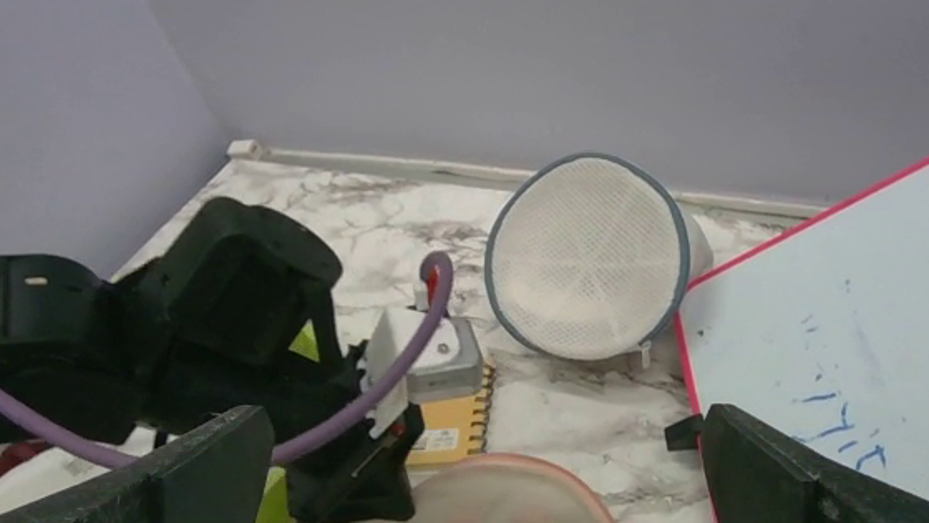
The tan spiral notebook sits 17 inches from the gripper's fingertips.
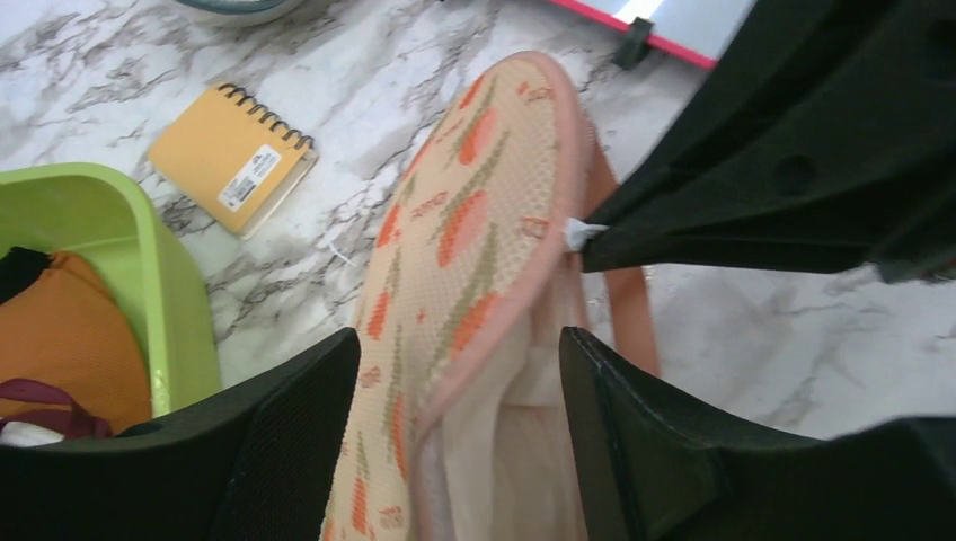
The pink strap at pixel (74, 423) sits 9 inches from the gripper's fingertips.
